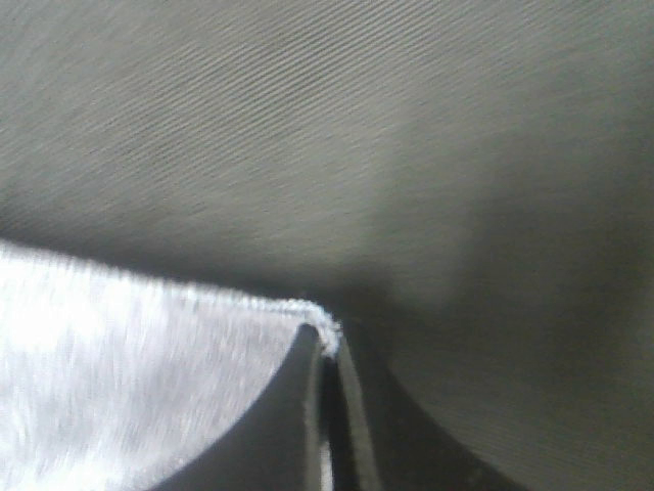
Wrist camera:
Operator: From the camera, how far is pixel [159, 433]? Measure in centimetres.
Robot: 12.7cm.
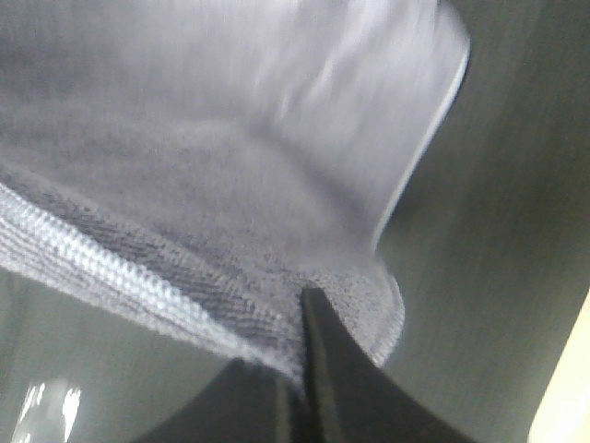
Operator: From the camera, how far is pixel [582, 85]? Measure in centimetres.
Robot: 25.6cm.
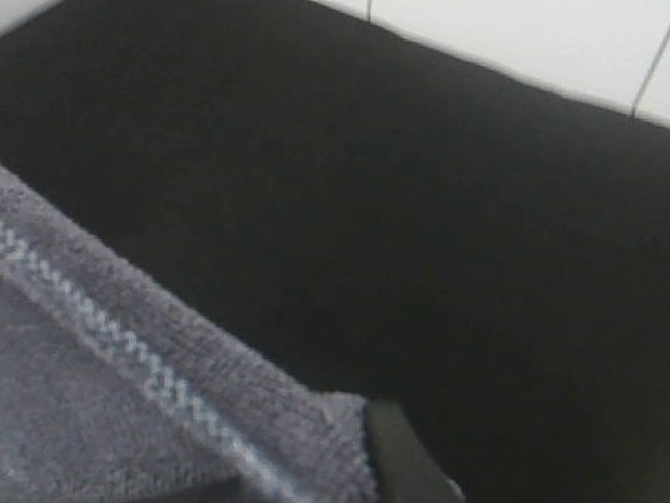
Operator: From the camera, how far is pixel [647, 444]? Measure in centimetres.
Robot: 59.4cm.
